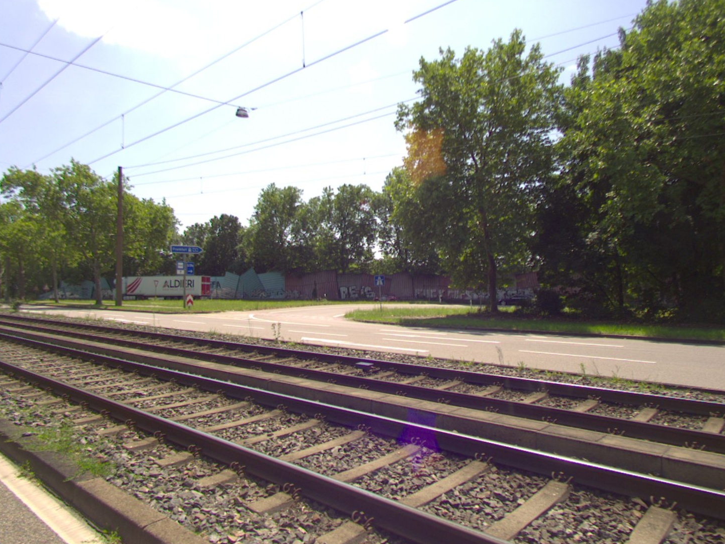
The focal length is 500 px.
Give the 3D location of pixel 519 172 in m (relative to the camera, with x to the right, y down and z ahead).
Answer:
(8.79, -5.40, 27.98)

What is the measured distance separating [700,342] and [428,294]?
57242 mm

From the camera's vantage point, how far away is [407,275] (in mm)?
72783

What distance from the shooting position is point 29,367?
9.44m

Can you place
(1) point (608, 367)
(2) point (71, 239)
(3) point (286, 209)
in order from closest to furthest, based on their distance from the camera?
(1) point (608, 367), (2) point (71, 239), (3) point (286, 209)

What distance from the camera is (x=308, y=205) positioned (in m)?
79.5

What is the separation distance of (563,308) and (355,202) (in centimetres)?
4785

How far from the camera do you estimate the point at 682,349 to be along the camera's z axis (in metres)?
12.6

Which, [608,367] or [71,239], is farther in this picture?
[71,239]

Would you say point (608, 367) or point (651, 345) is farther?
point (651, 345)

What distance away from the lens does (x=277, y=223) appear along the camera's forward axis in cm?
7739

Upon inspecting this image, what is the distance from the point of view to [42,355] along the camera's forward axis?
35.7 ft

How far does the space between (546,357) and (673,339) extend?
311 inches

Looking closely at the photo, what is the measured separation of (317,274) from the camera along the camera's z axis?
76.7m

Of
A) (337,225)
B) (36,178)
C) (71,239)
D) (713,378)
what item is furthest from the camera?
(337,225)

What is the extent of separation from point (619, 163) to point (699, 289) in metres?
9.54

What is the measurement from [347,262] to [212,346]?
202 feet

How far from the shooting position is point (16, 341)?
1381 cm

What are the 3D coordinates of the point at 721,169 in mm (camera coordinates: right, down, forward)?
(15570, -4315, 21643)

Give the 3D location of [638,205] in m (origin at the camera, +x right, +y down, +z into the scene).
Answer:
(10.95, -2.55, 19.79)

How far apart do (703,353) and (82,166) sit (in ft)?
163

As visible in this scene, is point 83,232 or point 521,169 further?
point 83,232

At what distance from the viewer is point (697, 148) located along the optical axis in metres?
18.7
